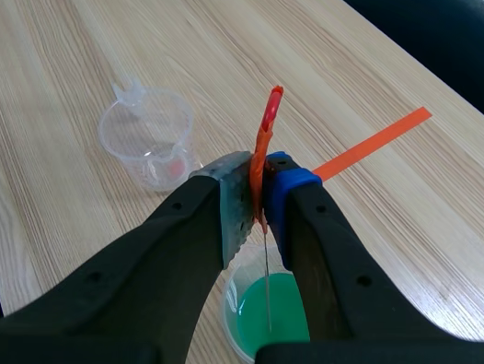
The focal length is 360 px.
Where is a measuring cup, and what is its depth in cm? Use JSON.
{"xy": [145, 127], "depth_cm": 46.4}
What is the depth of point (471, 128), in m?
0.489
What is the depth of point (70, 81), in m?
0.500
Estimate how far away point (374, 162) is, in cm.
45.3
